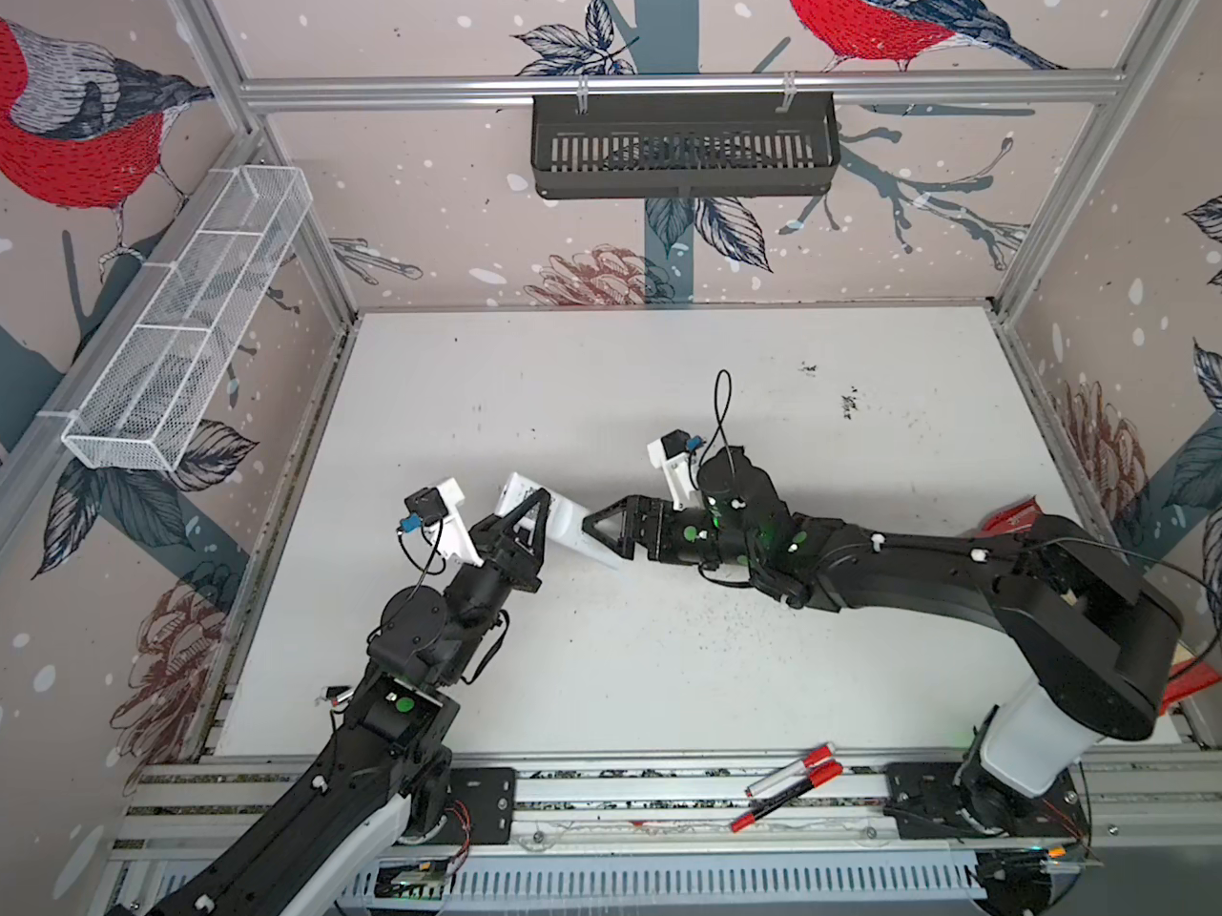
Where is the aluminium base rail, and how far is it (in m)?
(709, 834), 0.735 m
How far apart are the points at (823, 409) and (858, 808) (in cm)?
54.3
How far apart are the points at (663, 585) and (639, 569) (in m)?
0.038
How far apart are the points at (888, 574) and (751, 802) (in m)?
0.369
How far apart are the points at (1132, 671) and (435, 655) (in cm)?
52.5
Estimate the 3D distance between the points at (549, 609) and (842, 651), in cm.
37.3
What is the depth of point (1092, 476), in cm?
105.1
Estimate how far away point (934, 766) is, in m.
0.762
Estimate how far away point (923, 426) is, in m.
1.077
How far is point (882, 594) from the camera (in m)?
0.590
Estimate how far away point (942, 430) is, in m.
1.075
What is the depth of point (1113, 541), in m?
0.995
